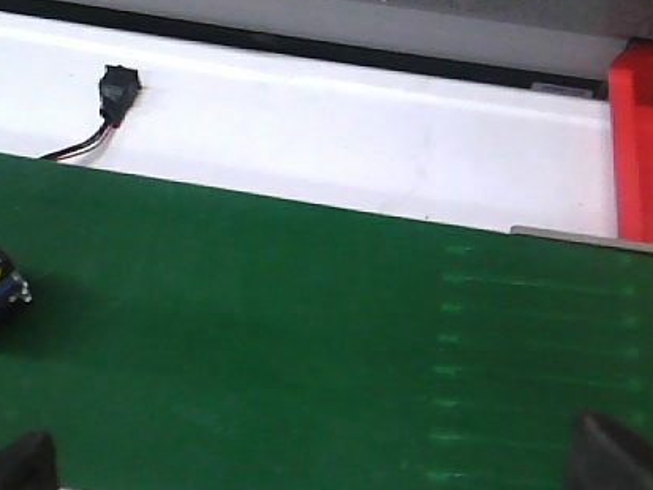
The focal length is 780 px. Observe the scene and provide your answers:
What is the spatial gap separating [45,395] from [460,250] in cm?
18.2

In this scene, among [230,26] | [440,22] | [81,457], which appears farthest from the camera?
[230,26]

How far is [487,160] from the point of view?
1.534 feet

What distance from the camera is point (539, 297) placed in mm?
330

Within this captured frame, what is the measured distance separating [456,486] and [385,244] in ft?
0.357

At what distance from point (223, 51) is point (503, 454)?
333 millimetres

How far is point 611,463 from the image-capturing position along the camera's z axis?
0.098 m

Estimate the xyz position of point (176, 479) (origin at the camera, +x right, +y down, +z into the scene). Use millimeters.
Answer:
(-54, 85, 278)

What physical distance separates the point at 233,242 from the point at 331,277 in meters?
0.046

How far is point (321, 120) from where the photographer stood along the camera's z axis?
1.583 feet

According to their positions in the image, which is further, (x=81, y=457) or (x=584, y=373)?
(x=584, y=373)

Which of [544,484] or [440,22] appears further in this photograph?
[440,22]

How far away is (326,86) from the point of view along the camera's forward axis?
0.501 m

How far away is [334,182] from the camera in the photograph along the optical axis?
1.487 ft

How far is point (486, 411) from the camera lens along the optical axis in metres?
0.299

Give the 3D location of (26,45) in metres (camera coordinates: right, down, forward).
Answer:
(-0.197, -0.131, 0.513)

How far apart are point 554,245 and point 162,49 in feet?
0.975

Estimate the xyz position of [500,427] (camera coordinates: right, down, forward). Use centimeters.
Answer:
(6.6, 6.9, 29.5)

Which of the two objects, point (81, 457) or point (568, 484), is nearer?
point (568, 484)

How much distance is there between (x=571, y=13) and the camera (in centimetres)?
44.8

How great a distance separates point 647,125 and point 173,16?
0.309 meters

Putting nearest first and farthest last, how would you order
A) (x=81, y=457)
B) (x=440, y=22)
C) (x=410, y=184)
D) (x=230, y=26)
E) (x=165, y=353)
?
1. (x=81, y=457)
2. (x=165, y=353)
3. (x=410, y=184)
4. (x=440, y=22)
5. (x=230, y=26)

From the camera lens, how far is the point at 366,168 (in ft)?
1.509
